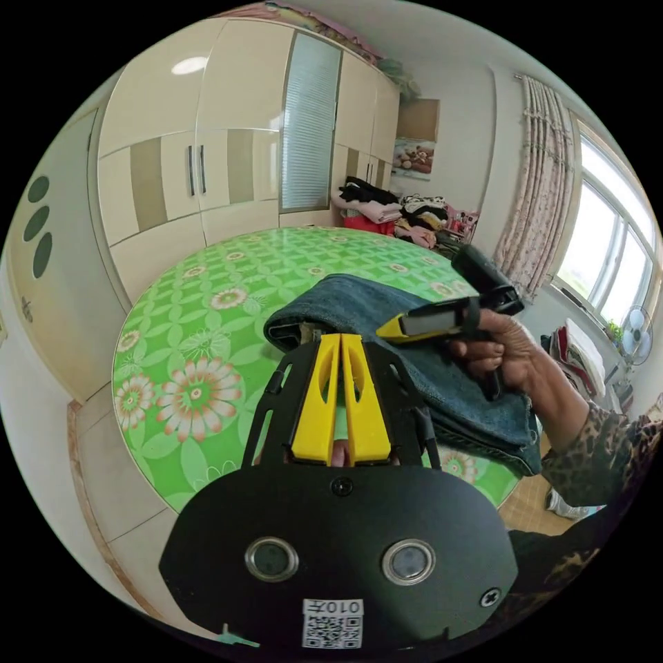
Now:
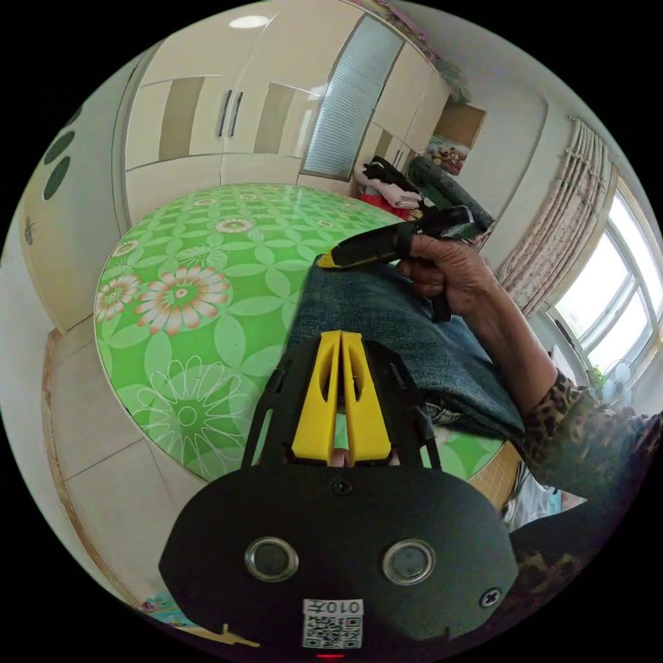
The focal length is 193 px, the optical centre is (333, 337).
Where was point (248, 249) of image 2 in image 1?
[248, 326]
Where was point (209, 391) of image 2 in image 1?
hidden
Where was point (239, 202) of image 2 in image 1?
[228, 266]
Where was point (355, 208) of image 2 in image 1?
[341, 240]
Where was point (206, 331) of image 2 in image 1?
[230, 432]
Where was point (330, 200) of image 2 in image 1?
[315, 238]
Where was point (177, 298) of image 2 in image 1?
[194, 400]
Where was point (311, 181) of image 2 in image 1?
[292, 219]
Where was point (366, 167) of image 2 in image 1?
[342, 190]
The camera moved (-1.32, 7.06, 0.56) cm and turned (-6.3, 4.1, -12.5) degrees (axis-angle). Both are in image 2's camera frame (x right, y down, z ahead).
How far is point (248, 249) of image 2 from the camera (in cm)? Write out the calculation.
Match in image 1: (248, 326)
Lens distortion: too large to triangulate
Depth ≈ 31.8 cm
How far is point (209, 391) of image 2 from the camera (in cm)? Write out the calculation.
Match in image 1: hidden, so can't triangulate
Depth ≈ 15.9 cm
